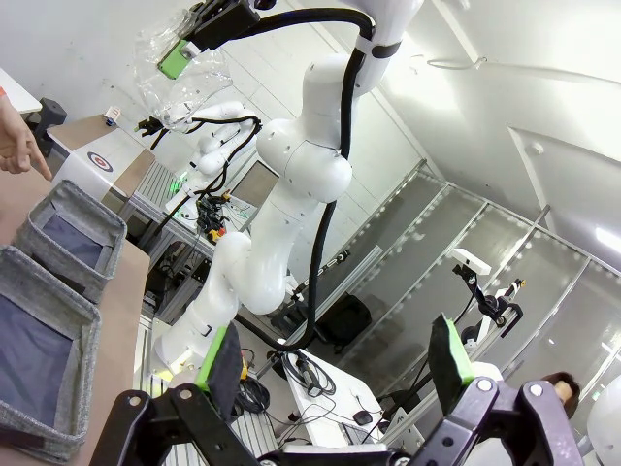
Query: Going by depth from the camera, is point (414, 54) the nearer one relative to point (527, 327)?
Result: No.
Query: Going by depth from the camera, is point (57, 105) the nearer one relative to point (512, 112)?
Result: No.
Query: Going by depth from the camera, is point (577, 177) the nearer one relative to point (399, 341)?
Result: Yes.
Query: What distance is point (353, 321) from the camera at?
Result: About 3.15 meters.
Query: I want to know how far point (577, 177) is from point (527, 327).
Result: About 1.14 meters.
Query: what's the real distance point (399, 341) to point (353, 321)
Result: About 0.46 meters.
